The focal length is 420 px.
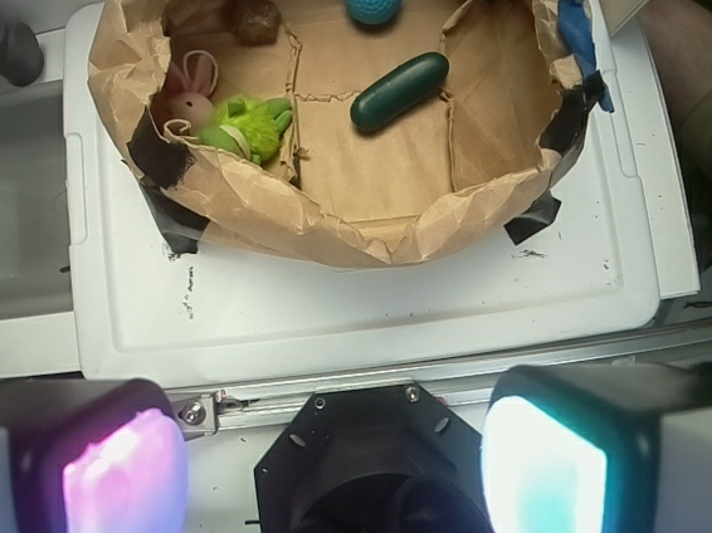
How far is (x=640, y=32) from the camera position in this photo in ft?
1.021

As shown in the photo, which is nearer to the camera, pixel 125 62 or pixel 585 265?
pixel 125 62

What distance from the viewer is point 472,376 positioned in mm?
281

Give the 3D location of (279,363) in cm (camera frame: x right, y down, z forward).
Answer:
(-5.0, 6.5, 27.3)

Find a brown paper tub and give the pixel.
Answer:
[354,234]

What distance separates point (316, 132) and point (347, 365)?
0.525 feet

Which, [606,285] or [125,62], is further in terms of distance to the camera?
[606,285]

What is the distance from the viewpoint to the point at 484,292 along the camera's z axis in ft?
0.937

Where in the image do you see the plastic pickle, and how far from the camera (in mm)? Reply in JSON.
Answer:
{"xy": [398, 93], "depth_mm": 272}

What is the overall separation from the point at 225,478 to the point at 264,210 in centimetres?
19.7

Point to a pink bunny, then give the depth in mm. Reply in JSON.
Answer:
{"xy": [191, 91], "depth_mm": 270}

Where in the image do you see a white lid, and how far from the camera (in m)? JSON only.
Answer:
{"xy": [378, 302], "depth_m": 0.280}

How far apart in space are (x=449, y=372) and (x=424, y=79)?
7.63 inches

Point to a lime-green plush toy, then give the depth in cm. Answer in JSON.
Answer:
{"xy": [247, 127], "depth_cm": 24.9}

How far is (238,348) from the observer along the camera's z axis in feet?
0.891

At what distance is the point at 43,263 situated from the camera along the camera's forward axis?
0.275 metres

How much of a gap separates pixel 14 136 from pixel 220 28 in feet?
0.590

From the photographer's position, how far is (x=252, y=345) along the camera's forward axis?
0.894 ft

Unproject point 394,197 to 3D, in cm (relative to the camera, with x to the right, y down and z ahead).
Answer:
(2.6, -4.7, 28.5)

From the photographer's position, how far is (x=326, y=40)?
11.56 inches

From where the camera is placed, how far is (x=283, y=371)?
27.2 cm
